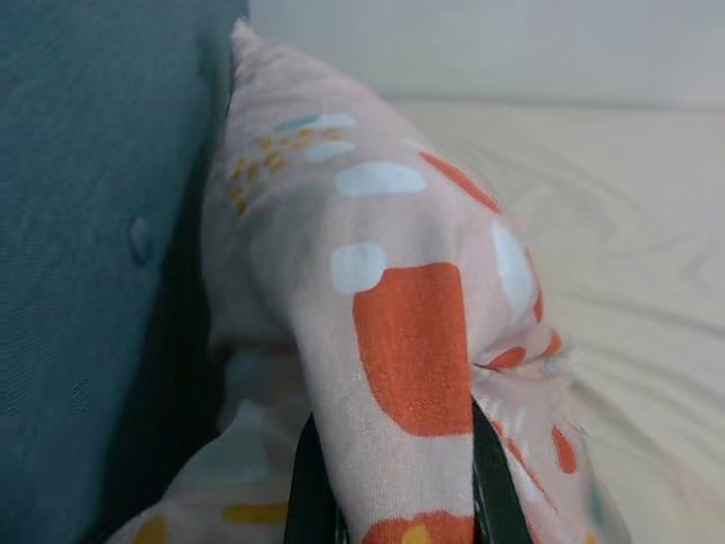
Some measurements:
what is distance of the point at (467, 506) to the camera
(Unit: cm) 6.4 centimeters
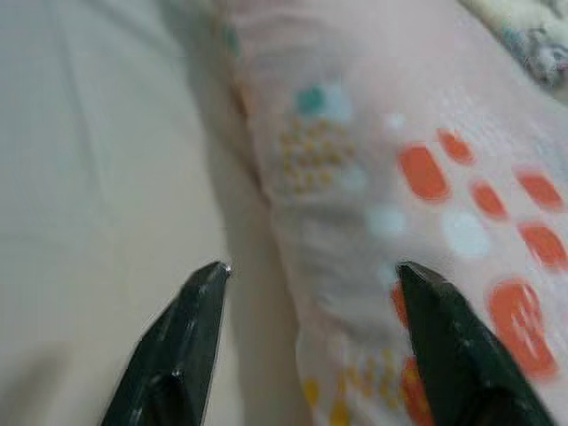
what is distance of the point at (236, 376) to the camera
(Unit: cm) 25.2 centimeters
